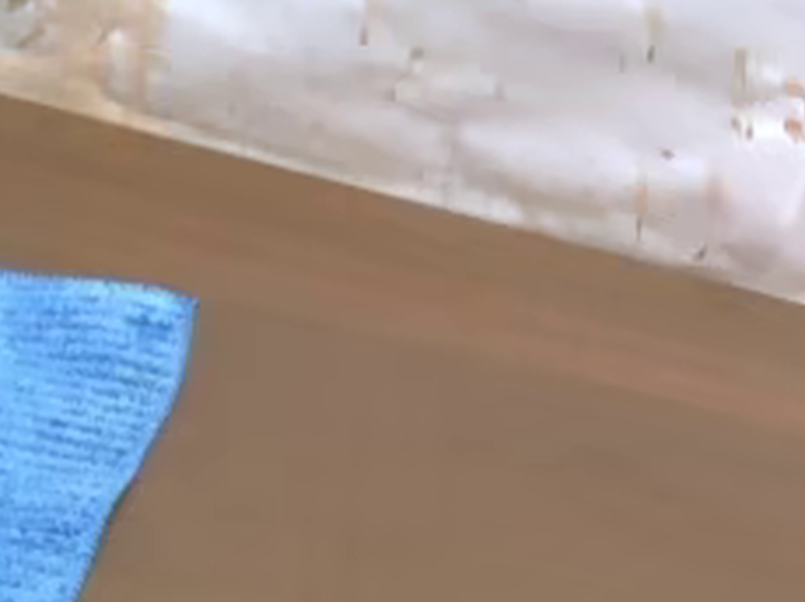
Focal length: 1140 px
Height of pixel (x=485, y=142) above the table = 38 millimetres
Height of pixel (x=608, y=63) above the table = 96 millimetres
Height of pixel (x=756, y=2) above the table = 147 millimetres
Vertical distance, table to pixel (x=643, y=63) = 101 millimetres
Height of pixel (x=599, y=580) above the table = 0 millimetres
